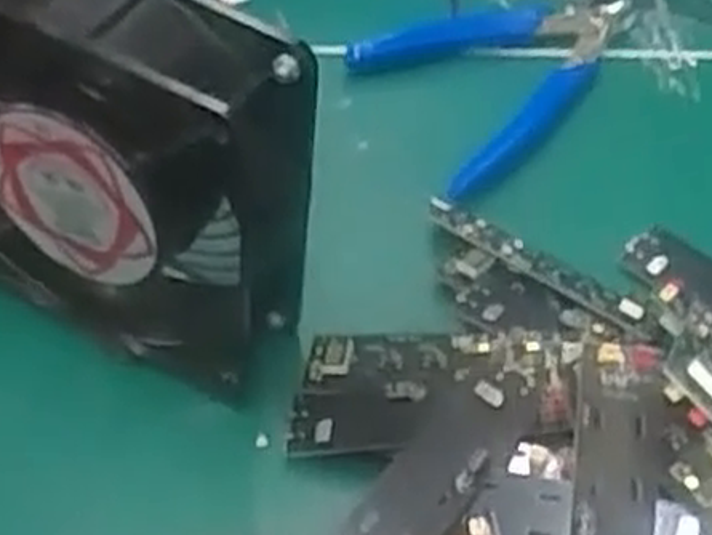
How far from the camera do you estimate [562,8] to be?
51.4 centimetres

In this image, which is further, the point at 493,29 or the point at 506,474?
the point at 493,29

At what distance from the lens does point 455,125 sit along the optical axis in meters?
0.48

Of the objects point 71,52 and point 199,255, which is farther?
point 199,255

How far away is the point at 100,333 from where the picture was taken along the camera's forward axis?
421 mm

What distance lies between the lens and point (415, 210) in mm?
458

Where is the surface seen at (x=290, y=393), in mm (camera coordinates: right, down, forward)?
(-21, 41, 407)

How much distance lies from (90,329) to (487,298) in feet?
0.44

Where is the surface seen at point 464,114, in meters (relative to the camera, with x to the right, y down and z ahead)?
(0.043, -0.058, 0.485)

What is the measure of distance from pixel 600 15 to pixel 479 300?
0.506 ft

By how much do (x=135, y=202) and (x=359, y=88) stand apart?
15.9 centimetres

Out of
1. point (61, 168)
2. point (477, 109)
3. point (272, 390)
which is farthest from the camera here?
point (477, 109)

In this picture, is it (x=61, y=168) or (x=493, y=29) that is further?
(x=493, y=29)

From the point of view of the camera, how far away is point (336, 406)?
398 mm

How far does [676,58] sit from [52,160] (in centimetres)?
26.3

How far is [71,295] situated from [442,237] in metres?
0.13

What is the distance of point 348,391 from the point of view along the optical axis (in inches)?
15.80

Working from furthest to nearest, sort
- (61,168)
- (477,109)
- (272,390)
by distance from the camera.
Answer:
1. (477,109)
2. (272,390)
3. (61,168)

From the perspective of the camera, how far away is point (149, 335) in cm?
41.5

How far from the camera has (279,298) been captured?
16.26 inches

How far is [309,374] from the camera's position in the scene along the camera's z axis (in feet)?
1.35

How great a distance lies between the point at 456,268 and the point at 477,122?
78 mm

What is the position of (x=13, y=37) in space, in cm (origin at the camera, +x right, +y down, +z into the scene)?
(-9.2, -6.1, 35.0)
